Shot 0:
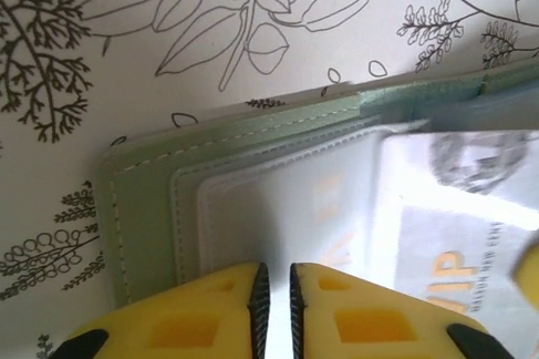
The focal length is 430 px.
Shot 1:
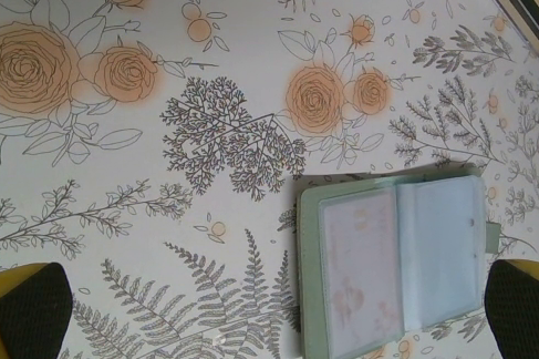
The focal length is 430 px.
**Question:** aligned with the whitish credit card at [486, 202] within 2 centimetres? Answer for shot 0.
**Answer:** no

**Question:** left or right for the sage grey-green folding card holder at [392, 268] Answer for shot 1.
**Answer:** The sage grey-green folding card holder at [392, 268]? right.

